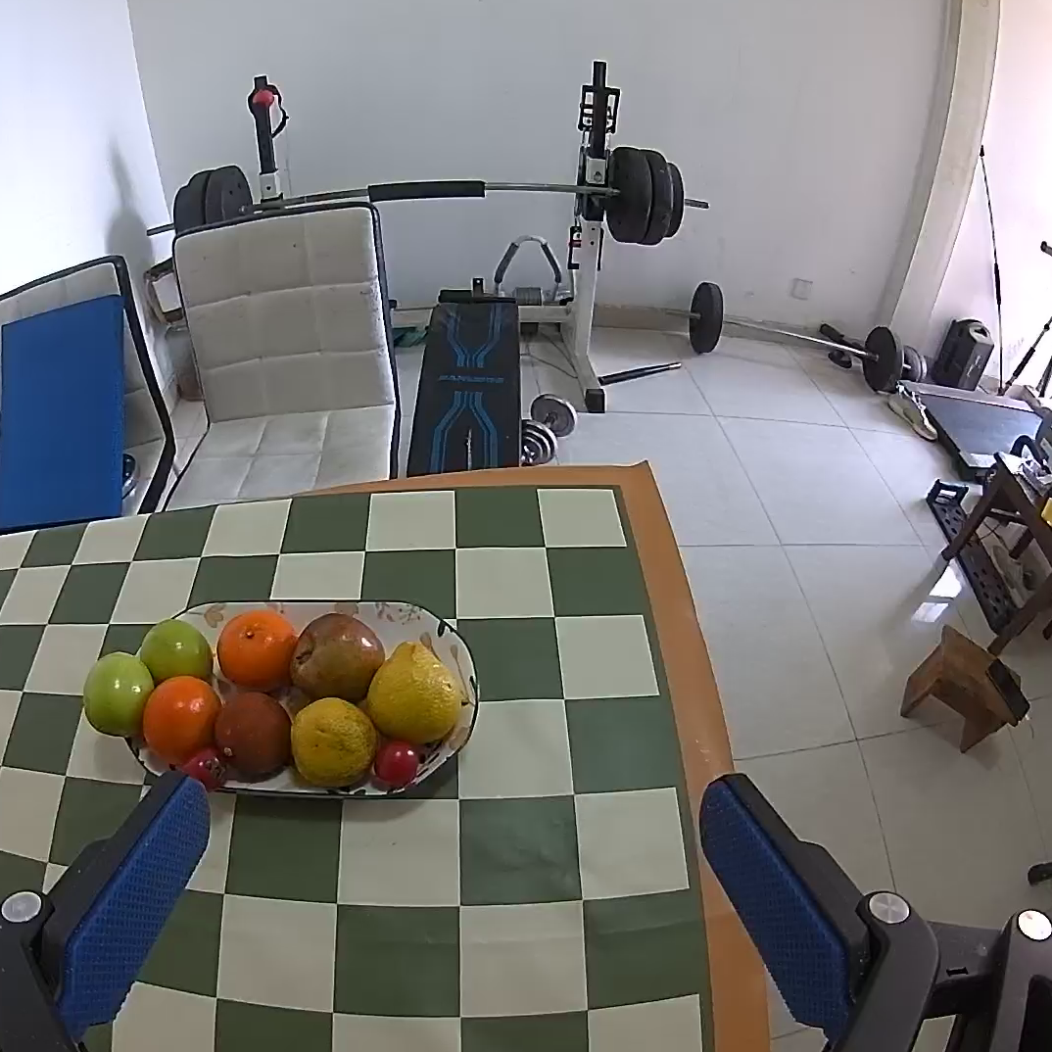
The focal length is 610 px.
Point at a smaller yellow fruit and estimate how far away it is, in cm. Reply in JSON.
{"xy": [334, 738], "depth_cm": 36.3}
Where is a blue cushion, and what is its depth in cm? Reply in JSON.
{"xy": [62, 362], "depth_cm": 90.9}
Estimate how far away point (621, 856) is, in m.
0.371
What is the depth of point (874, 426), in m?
1.862
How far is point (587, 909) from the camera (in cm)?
35.0
